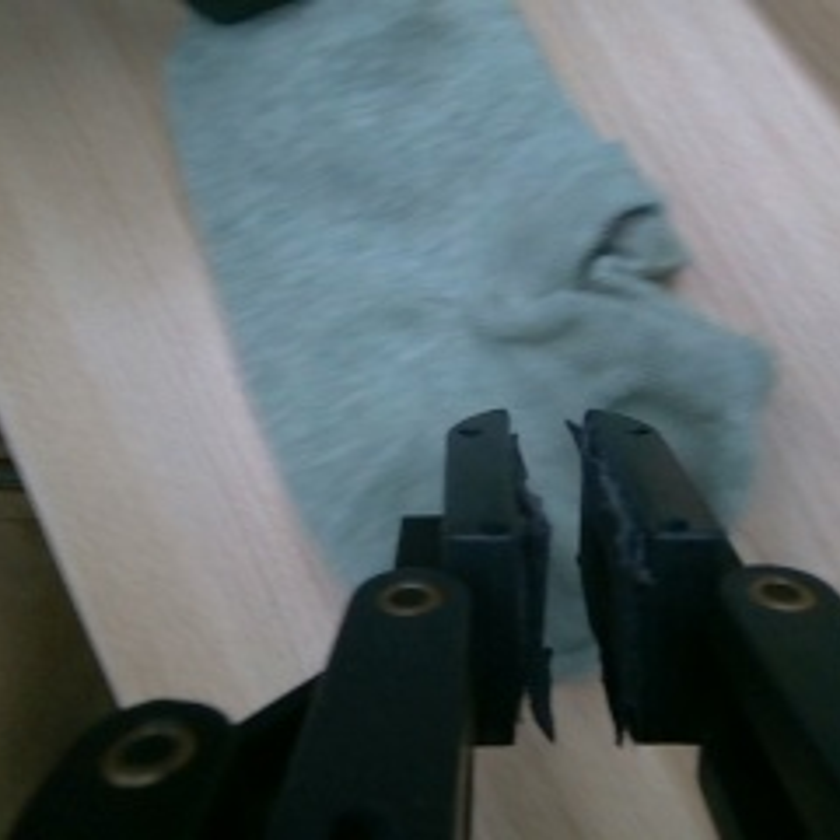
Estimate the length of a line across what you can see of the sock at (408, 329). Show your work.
Physical size ≈ 8.9 cm
Opposite edges: (263, 433), (636, 166)
Apparent size = √((636 - 263)² + (433 - 166)²) = 459 px
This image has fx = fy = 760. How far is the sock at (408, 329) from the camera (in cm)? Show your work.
Distance from the camera = focal length × physical size / apparent size = 760 × 8.9 / 459 = 14.7 cm
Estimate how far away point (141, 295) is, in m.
0.156
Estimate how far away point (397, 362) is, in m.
0.147
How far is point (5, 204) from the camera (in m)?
0.165
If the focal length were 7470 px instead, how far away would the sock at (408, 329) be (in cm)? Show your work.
Distance from the camera = focal length × physical size / apparent size = 7470 × 8.9 / 459 = 144.8 cm
